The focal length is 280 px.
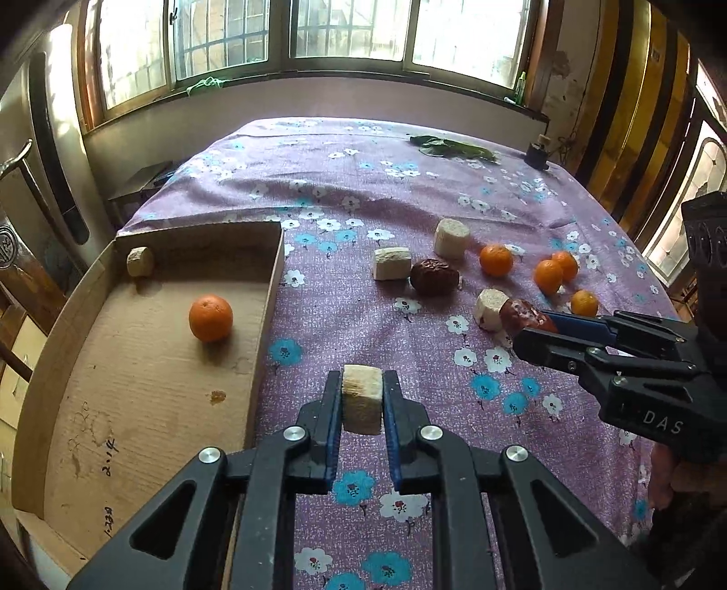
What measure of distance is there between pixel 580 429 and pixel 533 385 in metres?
0.061

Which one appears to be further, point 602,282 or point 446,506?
point 602,282

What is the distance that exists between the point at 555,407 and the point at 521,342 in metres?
0.095

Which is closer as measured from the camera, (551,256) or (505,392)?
(505,392)

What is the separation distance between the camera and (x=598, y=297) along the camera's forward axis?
24.1 cm

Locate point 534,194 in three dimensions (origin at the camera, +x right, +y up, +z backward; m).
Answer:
(0.325, 0.211, -0.427)

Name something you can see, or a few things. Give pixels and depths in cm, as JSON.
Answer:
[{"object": "cloth", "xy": [364, 191], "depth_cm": 30.7}, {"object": "cardboard tray", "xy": [136, 363], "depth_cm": 16.0}]

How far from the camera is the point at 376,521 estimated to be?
0.123 metres

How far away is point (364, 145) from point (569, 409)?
52.5 cm

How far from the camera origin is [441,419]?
0.166 meters

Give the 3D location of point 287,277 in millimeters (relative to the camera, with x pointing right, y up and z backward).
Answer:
(-67, 25, -239)

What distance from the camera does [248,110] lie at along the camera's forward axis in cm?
102.3

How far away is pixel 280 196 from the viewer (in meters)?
0.323

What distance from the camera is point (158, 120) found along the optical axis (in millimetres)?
948

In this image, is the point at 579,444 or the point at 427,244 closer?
the point at 579,444

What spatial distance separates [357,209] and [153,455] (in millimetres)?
307

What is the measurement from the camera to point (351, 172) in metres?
0.383

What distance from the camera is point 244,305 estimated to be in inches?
8.28
